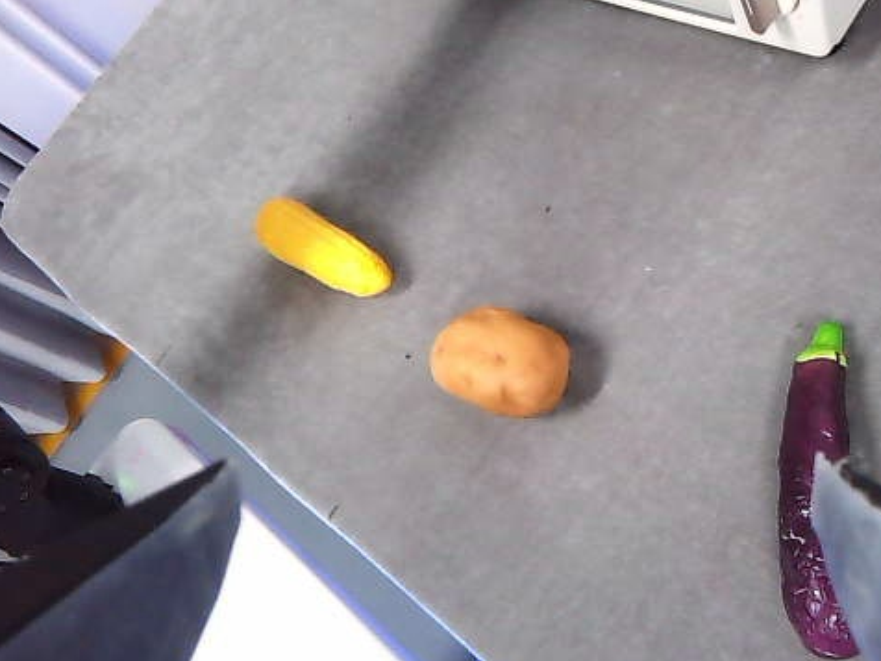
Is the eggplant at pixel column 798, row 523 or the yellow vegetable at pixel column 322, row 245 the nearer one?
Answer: eggplant
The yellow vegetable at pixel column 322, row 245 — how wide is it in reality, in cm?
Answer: 4.2
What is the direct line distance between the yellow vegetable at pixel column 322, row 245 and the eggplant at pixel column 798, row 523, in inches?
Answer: 14.5
